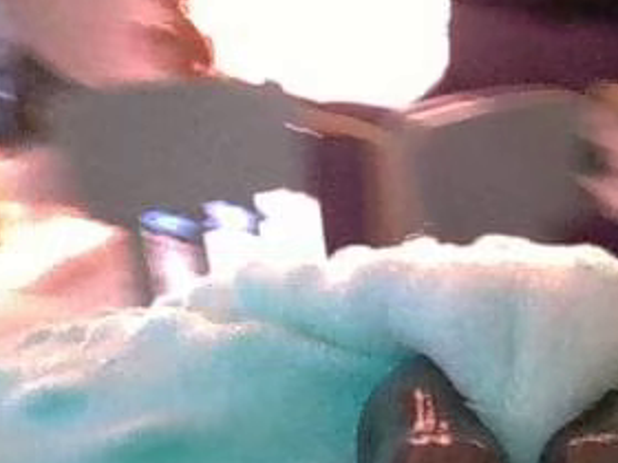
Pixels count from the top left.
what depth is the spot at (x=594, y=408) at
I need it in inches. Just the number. 3.2
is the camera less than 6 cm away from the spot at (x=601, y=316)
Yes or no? no
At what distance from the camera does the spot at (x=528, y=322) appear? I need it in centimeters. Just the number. 8.6
